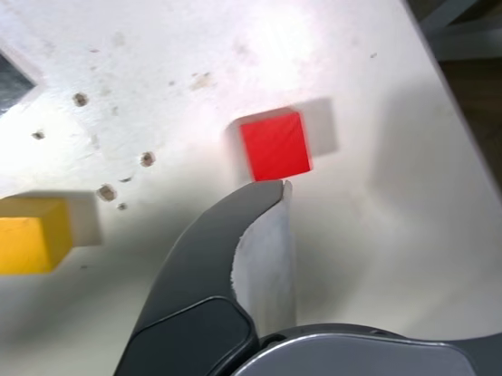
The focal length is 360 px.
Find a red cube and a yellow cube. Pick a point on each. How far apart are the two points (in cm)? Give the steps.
Red cube: pixel (275, 145), depth ≈ 22.9 cm
Yellow cube: pixel (32, 236), depth ≈ 22.0 cm
Offset in the image plane ≈ 16.3 cm
Depth offset = 22.9 − 22.0 = 0.9 cm
Total distance = √(offset in the image plane² + depth offset²) = √(16.3² + 0.9²) = 16.3 cm
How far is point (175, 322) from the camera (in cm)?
7.0
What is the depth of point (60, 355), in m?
0.297
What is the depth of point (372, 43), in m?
0.251
